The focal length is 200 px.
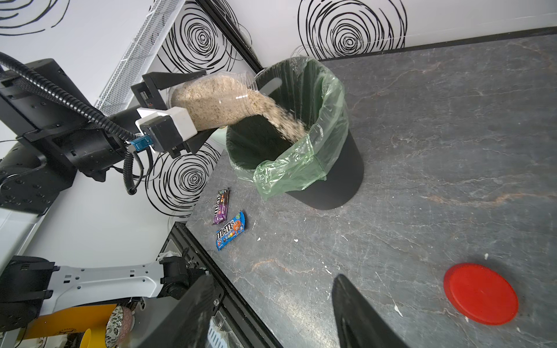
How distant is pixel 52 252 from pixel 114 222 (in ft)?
0.511

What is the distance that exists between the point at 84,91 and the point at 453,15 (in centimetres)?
93.0

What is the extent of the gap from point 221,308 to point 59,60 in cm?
74.1

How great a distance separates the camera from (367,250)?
0.379 metres

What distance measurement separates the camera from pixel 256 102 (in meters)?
0.292

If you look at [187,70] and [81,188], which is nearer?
[81,188]

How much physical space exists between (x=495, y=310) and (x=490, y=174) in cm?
18.8

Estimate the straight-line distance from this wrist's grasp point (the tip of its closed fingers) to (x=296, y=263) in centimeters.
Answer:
39.0

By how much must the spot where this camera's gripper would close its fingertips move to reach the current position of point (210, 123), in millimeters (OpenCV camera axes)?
(-98, -123, 210)

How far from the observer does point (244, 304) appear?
19.45 inches

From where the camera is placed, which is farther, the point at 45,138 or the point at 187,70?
the point at 187,70

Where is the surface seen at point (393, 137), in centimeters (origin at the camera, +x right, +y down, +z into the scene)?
(26.4, -7.5, 42.7)

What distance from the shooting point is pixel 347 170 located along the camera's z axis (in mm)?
360

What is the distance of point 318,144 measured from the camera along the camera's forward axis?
0.811 feet

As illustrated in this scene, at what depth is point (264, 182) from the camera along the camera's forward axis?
0.274 metres

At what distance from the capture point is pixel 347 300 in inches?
3.02

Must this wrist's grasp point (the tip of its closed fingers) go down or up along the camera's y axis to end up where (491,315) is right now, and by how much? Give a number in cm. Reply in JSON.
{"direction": "down", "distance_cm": 12.0}

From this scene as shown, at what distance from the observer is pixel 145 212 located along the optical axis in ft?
2.395

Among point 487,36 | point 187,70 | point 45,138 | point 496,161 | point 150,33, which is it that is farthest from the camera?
point 187,70

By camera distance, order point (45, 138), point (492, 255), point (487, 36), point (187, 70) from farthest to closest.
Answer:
point (187, 70)
point (487, 36)
point (492, 255)
point (45, 138)

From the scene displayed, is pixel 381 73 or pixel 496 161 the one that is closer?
pixel 496 161

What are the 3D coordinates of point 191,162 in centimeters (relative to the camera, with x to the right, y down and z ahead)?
(-33.8, -4.1, 80.3)

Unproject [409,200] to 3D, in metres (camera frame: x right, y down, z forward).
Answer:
(0.259, 0.048, 0.368)

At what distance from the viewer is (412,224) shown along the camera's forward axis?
35.2cm

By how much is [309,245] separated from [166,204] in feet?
1.991

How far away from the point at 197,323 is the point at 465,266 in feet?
1.222

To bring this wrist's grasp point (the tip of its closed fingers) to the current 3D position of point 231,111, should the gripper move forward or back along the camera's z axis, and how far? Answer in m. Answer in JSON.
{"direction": "forward", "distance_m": 0.204}
